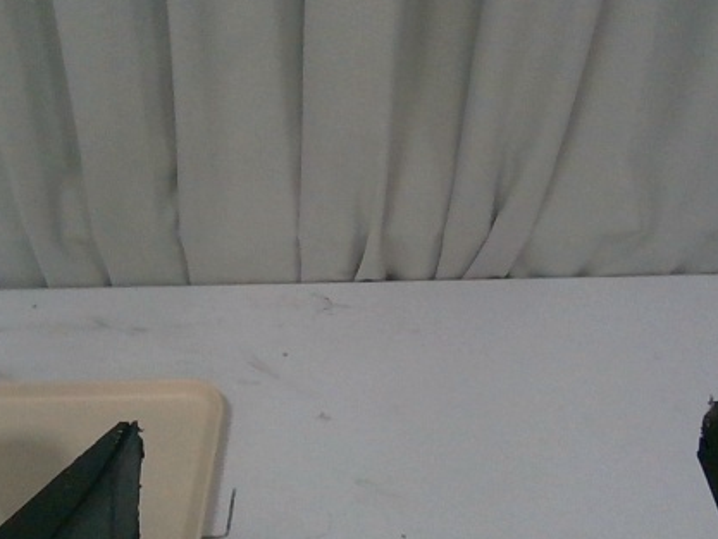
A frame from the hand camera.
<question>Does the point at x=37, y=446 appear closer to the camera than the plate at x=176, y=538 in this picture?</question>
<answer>No</answer>
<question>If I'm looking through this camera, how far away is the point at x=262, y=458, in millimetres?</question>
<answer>447 mm</answer>
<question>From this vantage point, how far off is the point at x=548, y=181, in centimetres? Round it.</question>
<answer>57 cm</answer>
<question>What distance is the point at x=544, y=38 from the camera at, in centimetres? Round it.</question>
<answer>50 cm</answer>
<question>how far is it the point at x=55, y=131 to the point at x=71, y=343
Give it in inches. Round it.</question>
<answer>7 in</answer>
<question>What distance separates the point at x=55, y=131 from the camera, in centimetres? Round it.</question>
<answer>53 cm</answer>
